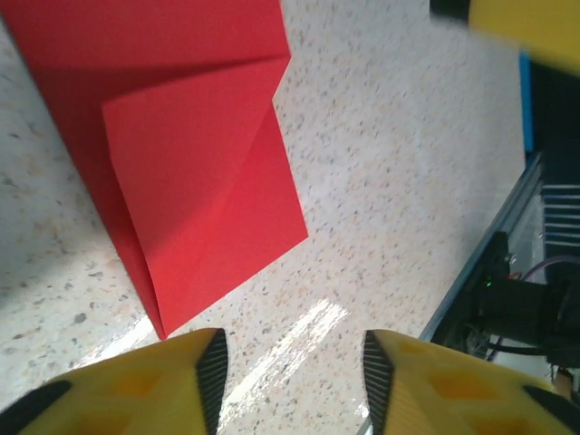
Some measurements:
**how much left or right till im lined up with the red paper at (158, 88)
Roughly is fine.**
0.05m left

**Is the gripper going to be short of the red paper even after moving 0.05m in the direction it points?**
yep

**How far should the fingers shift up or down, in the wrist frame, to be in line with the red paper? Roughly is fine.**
0.06m up

